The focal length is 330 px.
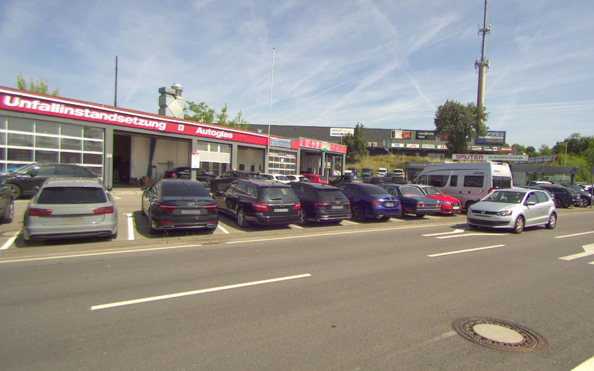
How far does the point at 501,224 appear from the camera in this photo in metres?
12.1

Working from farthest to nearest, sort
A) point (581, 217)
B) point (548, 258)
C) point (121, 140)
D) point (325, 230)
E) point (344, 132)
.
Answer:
point (344, 132), point (121, 140), point (581, 217), point (325, 230), point (548, 258)

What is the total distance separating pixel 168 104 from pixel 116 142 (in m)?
6.40

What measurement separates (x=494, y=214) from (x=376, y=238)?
17.7ft

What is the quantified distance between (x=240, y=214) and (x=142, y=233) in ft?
9.82

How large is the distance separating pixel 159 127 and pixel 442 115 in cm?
5676

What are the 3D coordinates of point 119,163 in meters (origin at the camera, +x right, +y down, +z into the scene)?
(-15.13, -1.77, 28.42)

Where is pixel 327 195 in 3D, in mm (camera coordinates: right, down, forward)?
(1052, 333, 11148)

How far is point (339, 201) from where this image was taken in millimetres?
11549

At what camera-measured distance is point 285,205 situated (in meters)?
10.7

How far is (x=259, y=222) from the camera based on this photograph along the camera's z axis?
37.0 ft

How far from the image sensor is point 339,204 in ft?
37.7

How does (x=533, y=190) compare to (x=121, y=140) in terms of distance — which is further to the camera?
(x=121, y=140)

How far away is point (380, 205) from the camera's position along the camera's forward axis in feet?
40.9

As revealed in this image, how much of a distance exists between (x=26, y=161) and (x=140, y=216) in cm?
836

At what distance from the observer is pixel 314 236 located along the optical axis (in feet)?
29.1

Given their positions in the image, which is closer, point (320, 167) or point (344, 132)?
point (320, 167)

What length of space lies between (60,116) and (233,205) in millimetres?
13573

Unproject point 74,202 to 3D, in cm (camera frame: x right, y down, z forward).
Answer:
(-500, 38, 754)

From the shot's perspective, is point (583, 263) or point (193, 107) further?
point (193, 107)

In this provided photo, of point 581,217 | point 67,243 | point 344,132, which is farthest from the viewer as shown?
point 344,132

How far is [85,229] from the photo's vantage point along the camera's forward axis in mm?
7581

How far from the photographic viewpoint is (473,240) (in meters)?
8.69
